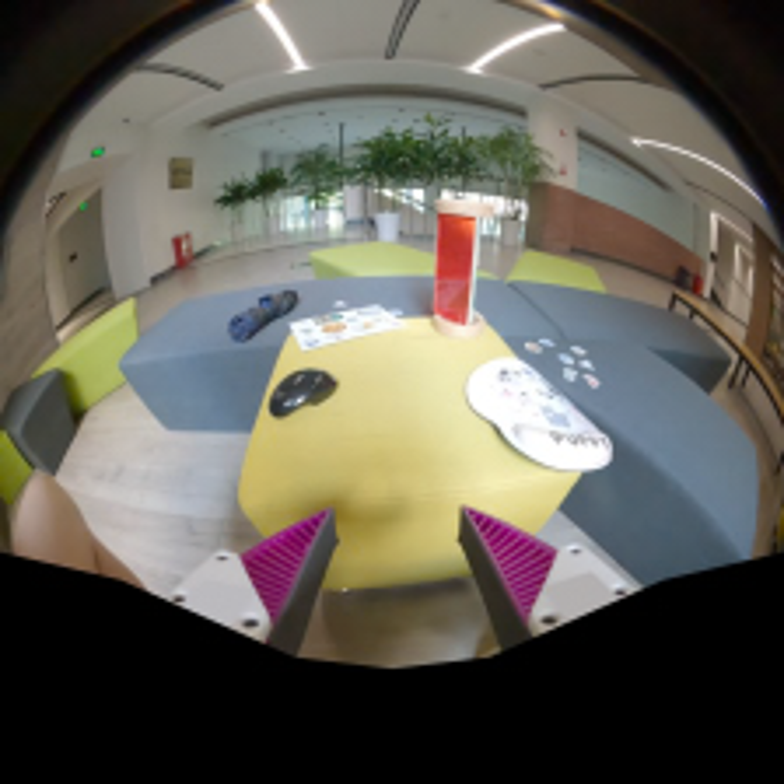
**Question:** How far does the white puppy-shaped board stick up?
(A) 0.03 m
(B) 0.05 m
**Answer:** (A)

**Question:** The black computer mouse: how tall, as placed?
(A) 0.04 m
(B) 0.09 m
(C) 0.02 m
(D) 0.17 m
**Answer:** (C)

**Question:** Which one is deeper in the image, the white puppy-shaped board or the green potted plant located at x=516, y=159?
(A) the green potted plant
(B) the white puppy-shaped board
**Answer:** (A)

